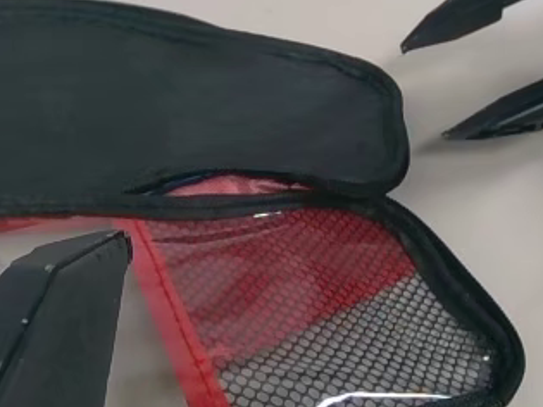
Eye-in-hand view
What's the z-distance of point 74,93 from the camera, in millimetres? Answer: 326 millimetres.
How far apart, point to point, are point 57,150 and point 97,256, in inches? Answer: 9 inches.
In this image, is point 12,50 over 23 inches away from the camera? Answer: No.
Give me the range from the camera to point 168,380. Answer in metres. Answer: 0.22 metres.
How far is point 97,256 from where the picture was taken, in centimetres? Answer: 9 centimetres.
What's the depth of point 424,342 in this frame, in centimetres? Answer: 23 centimetres.
